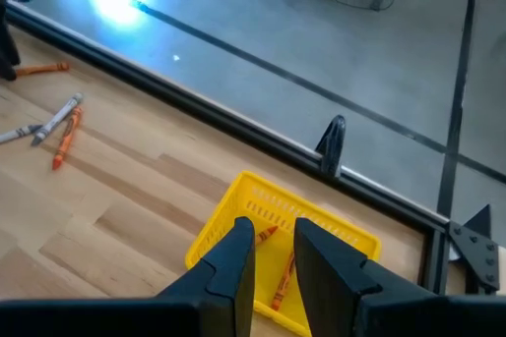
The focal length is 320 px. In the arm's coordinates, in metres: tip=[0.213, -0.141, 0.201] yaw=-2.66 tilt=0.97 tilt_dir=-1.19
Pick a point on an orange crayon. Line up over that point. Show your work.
Orange crayon: pixel (77, 113)
Spot straight below the gripper: (225, 332)
Error right in the image: about -0.195 m
Error up in the image: about 0.236 m
Image right, in the arm's axes = (cos(yaw), sin(yaw)) = (cos(-2.66), sin(-2.66)) = (-0.886, -0.463)
Image up, in the arm's axes = (-sin(yaw), cos(yaw)) = (0.463, -0.886)
Move = error right * image right + error up * image up = -0.195 * (-0.886, -0.463) + 0.236 * (0.463, -0.886) = (0.282, -0.119) m
Target = tip + move = (0.213, -0.141) + (0.282, -0.119) = (0.495, -0.260) m
Distance to move = sqrt(0.282^2 + (-0.119)^2) = 0.306 m
Already lined up (within 0.02 m)? 0.306 >= 0.02, so no
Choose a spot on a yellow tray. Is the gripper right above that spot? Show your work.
Yellow tray: pixel (256, 199)
Spot straight below the gripper: (225, 332)
Error right in the image: about 0.024 m
Error up in the image: about 0.123 m
Image right, in the arm's axes = (cos(yaw), sin(yaw)) = (cos(-2.66), sin(-2.66)) = (-0.886, -0.463)
Image up, in the arm's axes = (-sin(yaw), cos(yaw)) = (0.463, -0.886)
Move = error right * image right + error up * image up = 0.024 * (-0.886, -0.463) + 0.123 * (0.463, -0.886) = (0.036, -0.120) m
Target = tip + move = (0.213, -0.141) + (0.036, -0.120) = (0.249, -0.261) m
Distance to move = sqrt(0.036^2 + (-0.120)^2) = 0.125 m
Lined up (within 0.02 m)? 0.125 >= 0.02, so no
